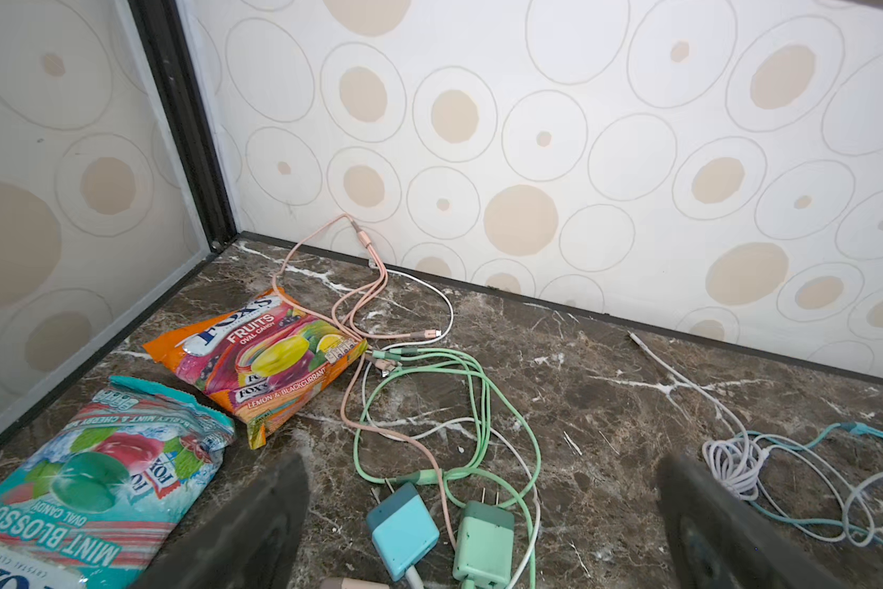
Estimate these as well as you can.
During a right-to-left gripper sweep in the camera's view, is the marble reached before or after the gripper's present spot?
=> before
Suppose someone pokes the marble so it slides left in the picture; does it go away from the centre or toward the centre of the frame?
=> toward the centre
